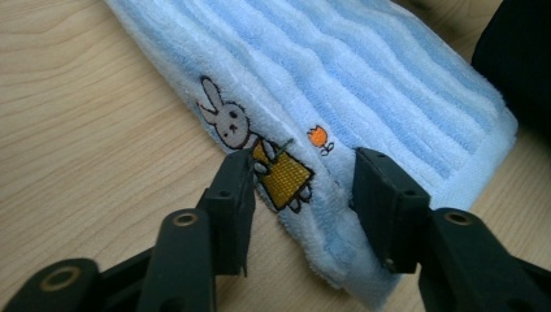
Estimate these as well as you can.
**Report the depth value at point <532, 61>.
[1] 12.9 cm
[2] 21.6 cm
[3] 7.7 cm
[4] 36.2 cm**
[1]

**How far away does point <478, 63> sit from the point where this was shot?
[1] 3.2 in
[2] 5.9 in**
[2]

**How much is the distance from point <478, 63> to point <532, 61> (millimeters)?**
23 mm

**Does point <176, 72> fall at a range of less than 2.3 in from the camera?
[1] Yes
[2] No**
[2]

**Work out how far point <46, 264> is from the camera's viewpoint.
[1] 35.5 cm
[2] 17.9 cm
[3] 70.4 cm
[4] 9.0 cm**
[4]

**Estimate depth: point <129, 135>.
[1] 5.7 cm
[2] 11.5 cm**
[2]

